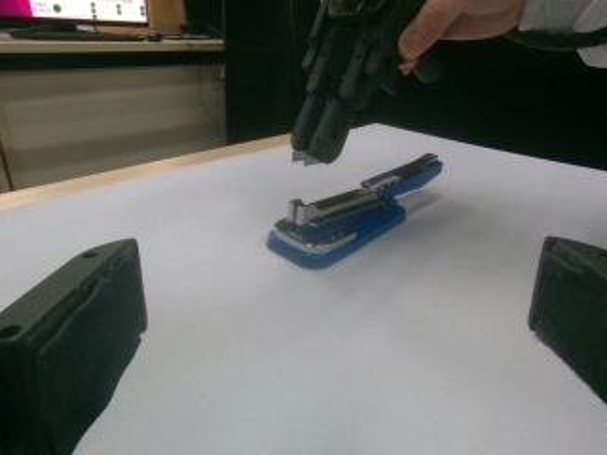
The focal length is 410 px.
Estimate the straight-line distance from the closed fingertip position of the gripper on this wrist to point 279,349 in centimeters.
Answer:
12.3

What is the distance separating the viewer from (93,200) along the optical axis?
1.216 ft

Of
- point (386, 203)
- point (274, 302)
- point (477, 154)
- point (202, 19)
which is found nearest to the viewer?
point (274, 302)

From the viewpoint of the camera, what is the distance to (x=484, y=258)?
324 millimetres

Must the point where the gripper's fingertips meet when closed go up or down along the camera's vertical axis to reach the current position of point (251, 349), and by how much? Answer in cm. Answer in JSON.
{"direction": "down", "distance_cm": 5.8}

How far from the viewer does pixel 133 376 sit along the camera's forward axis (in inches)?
7.66

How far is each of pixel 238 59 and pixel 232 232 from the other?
142.9 centimetres

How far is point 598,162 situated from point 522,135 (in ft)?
0.425

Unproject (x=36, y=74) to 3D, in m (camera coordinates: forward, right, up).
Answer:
(1.341, -0.894, 0.513)

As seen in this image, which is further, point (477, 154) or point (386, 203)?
point (477, 154)

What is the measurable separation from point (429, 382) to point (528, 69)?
2.393 ft

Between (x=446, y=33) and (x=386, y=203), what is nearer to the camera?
(x=446, y=33)

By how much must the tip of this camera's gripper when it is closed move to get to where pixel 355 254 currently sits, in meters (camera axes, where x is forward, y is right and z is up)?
(0.203, 0.032, -0.015)

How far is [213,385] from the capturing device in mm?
193

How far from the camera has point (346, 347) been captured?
0.224 meters

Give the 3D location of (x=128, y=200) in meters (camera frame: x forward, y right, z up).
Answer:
(0.375, -0.163, 0.025)

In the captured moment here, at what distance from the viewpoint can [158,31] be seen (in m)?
1.763

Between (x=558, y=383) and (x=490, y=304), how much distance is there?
6.7 cm

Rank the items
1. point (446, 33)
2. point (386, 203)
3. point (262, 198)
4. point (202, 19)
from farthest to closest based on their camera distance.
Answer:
point (202, 19) > point (262, 198) > point (386, 203) > point (446, 33)

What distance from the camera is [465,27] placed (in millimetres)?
301

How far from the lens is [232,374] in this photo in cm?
20.0

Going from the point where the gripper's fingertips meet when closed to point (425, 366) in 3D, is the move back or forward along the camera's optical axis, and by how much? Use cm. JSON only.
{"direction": "forward", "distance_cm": 10.2}

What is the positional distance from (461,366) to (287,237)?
0.145 m

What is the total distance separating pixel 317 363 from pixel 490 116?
74.4 cm

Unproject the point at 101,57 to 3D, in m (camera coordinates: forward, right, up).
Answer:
(1.451, -0.729, 0.613)

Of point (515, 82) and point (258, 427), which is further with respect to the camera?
point (515, 82)

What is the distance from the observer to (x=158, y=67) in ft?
5.319
